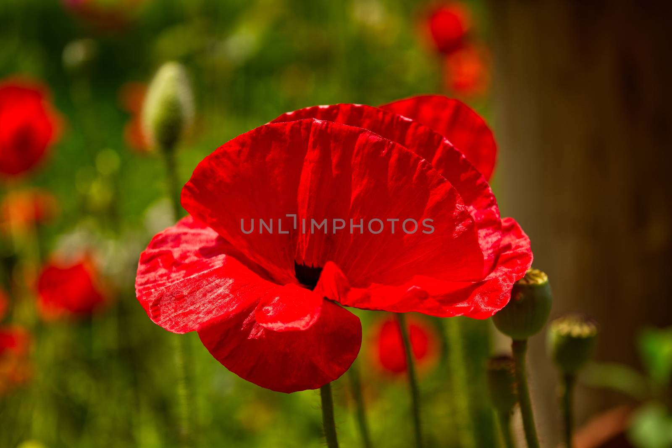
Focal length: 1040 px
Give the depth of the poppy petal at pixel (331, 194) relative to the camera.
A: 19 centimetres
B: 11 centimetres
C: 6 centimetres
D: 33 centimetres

A

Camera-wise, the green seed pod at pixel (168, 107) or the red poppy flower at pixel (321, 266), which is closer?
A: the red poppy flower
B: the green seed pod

A

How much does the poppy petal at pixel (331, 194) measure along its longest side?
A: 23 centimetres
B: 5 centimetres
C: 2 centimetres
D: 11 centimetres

B

